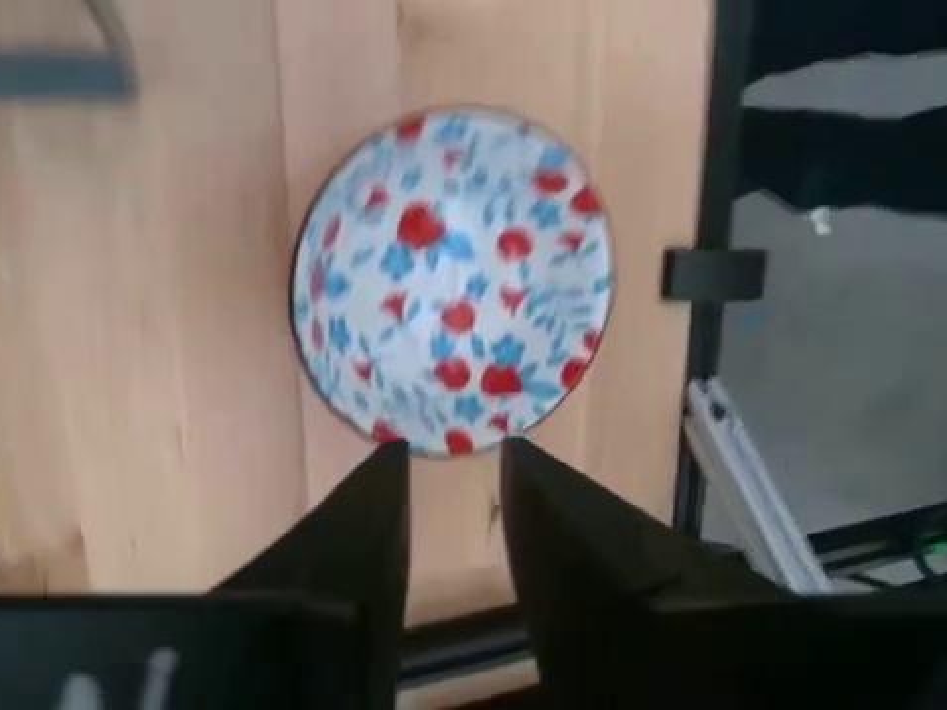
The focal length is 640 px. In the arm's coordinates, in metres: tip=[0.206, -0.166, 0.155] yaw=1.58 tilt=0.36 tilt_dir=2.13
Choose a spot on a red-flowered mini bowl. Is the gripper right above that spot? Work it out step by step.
Red-flowered mini bowl: at (450, 277)
Going straight down, the gripper lands at: (330, 367)
Offset right in the picture ≈ 0.051 m
Offset up in the picture ≈ 0.029 m
Picture right, in the arm's axes = (cos(yaw), sin(yaw)) = (cos(1.58), sin(1.58)) = (-0.009, 1.000)
Picture up, in the arm's axes = (-sin(yaw), cos(yaw)) = (-1.000, -0.009)
Move = offset right · picture right + offset up · picture up = 0.051 · (-0.009, 1.000) + 0.029 · (-1.000, -0.009) = (-0.029, 0.051) m
Goal = tip + move = (0.206, -0.166) + (-0.029, 0.051) = (0.177, -0.115) m
Distance to move = √((-0.029)² + 0.051²) = 0.059 m
Lined up (within 0.02 m)? 0.059 ≥ 0.02, so no
